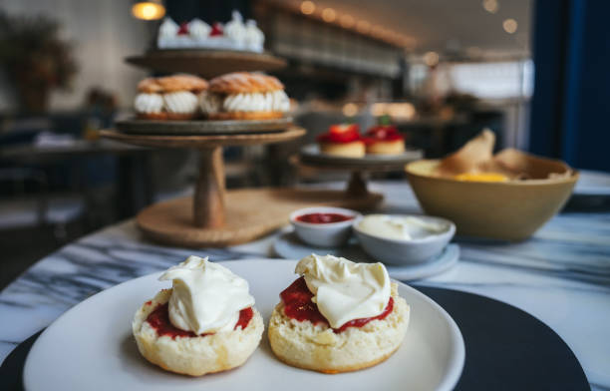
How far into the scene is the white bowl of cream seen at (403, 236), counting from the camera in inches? 20.0
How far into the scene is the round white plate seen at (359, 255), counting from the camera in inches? 21.5
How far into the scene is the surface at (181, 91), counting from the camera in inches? 25.0
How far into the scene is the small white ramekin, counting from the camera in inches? 21.5
